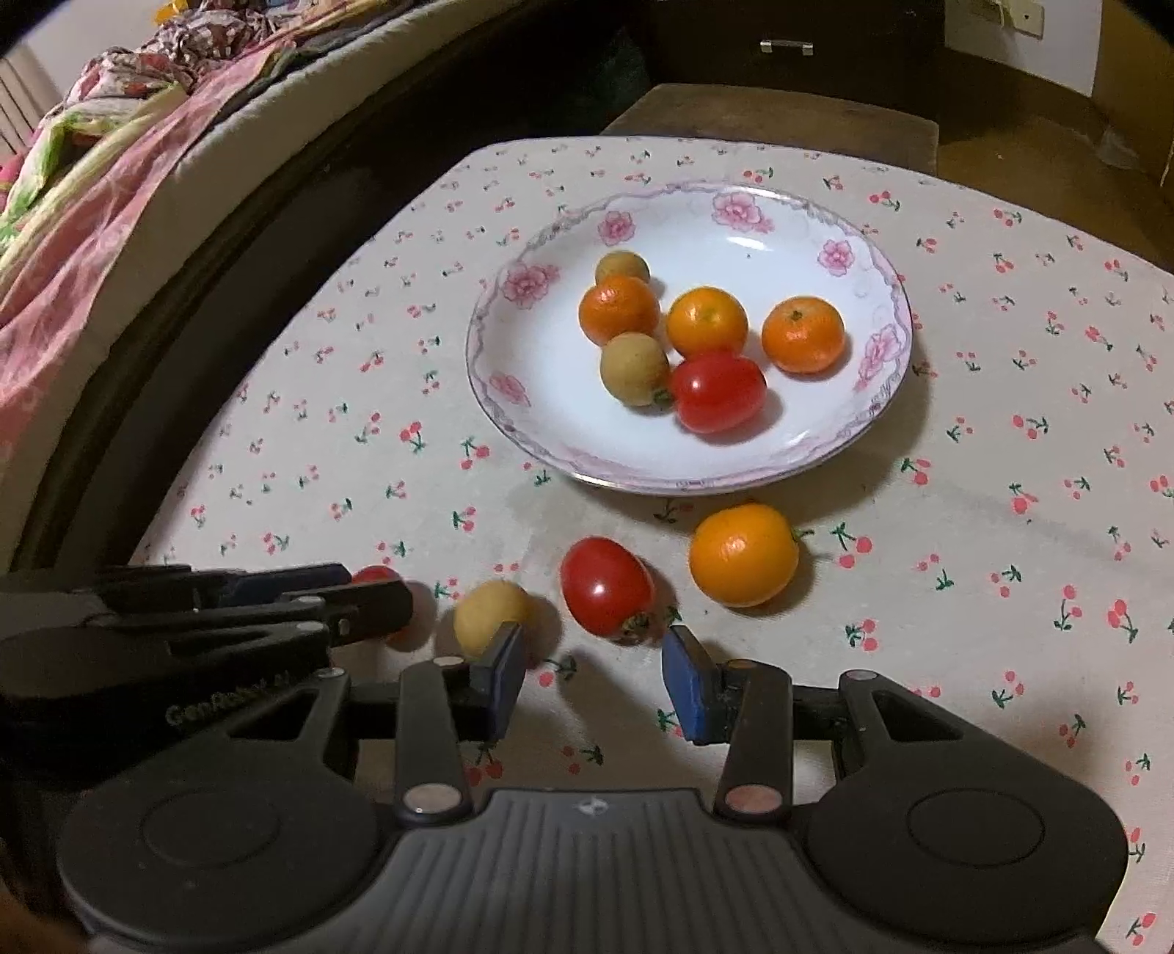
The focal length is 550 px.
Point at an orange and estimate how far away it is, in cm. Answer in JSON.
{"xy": [743, 551], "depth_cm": 16.1}
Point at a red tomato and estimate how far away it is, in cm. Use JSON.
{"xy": [719, 389], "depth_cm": 18.5}
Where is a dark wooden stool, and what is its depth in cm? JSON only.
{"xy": [739, 114], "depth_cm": 36.2}
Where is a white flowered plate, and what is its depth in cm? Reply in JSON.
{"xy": [764, 246], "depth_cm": 24.1}
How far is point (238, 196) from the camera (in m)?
0.30
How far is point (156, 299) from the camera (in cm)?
26.9
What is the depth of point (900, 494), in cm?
18.1
